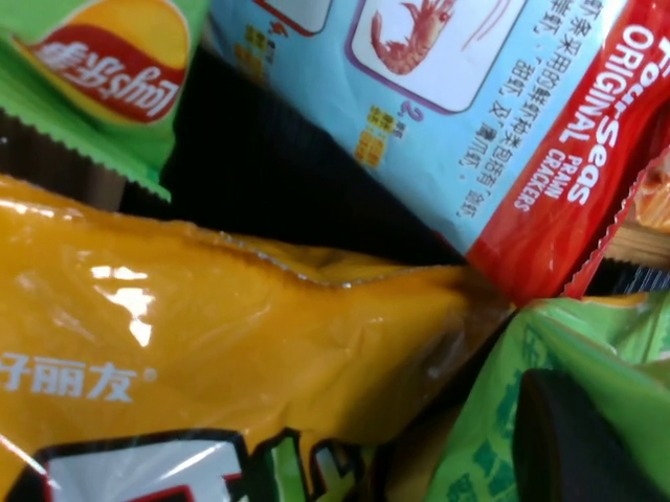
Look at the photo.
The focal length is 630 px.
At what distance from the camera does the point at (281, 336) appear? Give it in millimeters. approximately 139 mm
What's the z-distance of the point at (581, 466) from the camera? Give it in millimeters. approximately 79 mm
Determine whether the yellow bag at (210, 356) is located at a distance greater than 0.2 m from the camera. no
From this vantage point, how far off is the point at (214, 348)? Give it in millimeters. approximately 131 mm
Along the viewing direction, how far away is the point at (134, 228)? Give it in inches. approximately 4.9 in
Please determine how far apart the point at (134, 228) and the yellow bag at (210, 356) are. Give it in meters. approximately 0.030 m
